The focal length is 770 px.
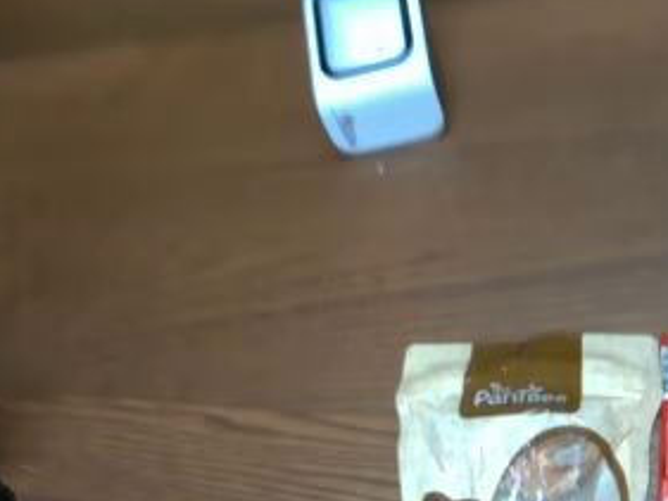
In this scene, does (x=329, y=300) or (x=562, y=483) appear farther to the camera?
(x=329, y=300)

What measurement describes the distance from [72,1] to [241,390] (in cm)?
47.2

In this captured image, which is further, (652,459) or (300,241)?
(300,241)

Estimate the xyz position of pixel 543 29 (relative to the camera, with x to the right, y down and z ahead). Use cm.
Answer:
(16.6, -17.5, 59.7)

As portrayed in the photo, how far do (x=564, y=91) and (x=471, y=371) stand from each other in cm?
23.1

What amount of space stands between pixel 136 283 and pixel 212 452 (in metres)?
0.167

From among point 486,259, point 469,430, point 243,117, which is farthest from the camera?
point 243,117

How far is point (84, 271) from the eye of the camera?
0.653 m

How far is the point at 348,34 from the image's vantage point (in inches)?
22.26

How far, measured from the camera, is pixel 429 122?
57.0 cm

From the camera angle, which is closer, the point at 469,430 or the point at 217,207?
the point at 469,430

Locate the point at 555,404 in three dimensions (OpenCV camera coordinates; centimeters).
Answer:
(12.3, 8.6, 42.2)

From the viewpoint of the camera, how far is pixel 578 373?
17.12 inches

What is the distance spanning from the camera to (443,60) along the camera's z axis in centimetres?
62.1

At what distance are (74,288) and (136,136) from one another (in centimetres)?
15.5

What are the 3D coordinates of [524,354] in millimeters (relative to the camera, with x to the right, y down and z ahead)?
(116, 63, 460)

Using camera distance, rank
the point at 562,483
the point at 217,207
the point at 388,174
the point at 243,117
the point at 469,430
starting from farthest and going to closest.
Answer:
1. the point at 243,117
2. the point at 217,207
3. the point at 388,174
4. the point at 469,430
5. the point at 562,483

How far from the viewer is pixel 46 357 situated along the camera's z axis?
0.621 m

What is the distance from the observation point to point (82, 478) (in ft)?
1.807

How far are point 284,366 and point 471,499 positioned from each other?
0.166 m

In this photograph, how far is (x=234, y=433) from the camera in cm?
52.3

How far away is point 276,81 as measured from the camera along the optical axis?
683 millimetres

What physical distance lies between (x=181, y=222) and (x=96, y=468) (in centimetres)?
20.1
